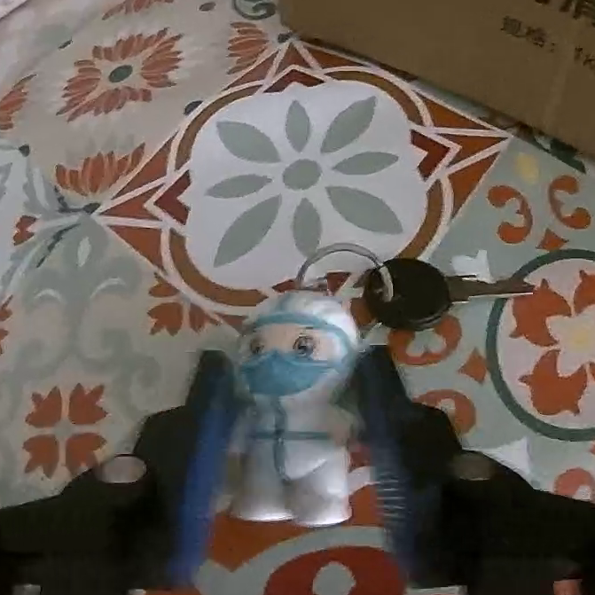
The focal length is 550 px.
Moving the patterned tile-print cloth near (70, 209) horizontally to reach the masked figurine: right or left?
Right.
If the patterned tile-print cloth near (70, 209) is your reference, is the masked figurine up or down in this image?
Down.
Does sliding the patterned tile-print cloth near (70, 209) across to the masked figurine bring it closer to the camera or take it farther from the camera?
Closer.
